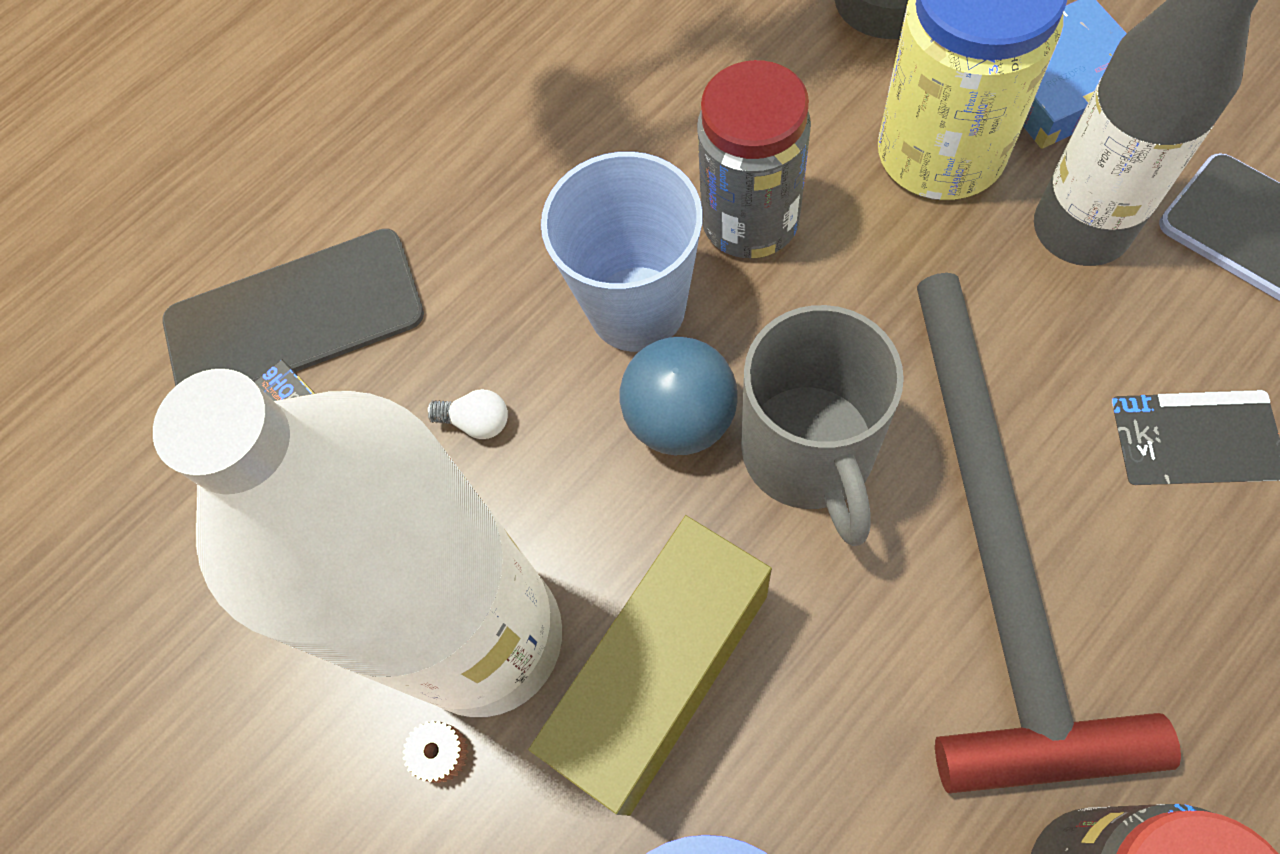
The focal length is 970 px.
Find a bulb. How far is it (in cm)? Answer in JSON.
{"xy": [472, 413], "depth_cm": 56.2}
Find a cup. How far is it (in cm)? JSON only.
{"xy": [625, 242], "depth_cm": 59.7}
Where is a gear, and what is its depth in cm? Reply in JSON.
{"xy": [425, 749], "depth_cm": 50.6}
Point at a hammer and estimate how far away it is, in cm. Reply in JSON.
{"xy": [1018, 602], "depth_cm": 49.9}
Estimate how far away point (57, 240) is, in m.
0.669
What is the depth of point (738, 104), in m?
0.523
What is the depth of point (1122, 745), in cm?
46.9
